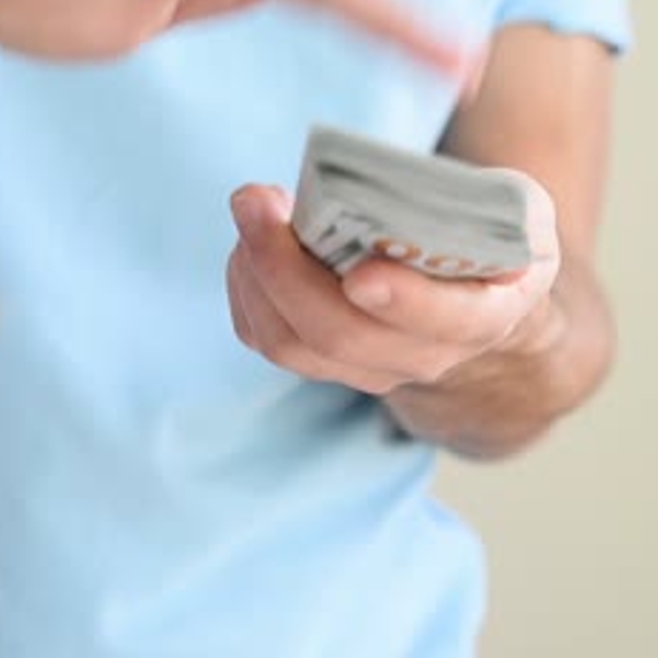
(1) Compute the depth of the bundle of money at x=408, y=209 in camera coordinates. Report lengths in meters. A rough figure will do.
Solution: 0.85
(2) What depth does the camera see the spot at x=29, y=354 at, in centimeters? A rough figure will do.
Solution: 106
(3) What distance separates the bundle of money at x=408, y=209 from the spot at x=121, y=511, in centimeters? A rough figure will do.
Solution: 28
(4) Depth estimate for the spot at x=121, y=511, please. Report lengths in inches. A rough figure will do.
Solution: 42
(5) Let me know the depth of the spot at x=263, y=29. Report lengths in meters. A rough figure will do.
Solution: 1.10
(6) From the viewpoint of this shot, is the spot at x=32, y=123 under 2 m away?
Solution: Yes.
